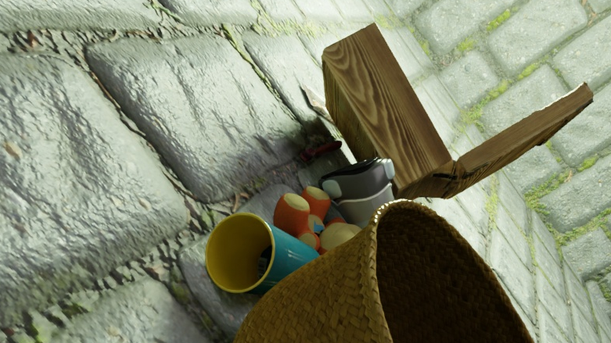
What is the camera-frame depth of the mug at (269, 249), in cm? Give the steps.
Edge pixels: (205, 253), (319, 253)
Actual size parallel to the image plane ≈ 11.7 cm
Apparent size = 319 - 205 = 114 px
Focal length ≈ 720 px
Depth = focal length * actual size / apparent size = 720 * 11.7 / 114 = 73.9 cm
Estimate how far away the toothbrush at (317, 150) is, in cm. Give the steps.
Edge pixels: (300, 159), (341, 141)
Actual size parallel to the image plane ≈ 7.1 cm
Apparent size = sqrt((341 - 300)^2 + (159 - 141)^2) = 45 px
Depth = focal length * actual size / apparent size = 720 * 7.1 / 45 = 113.6 cm
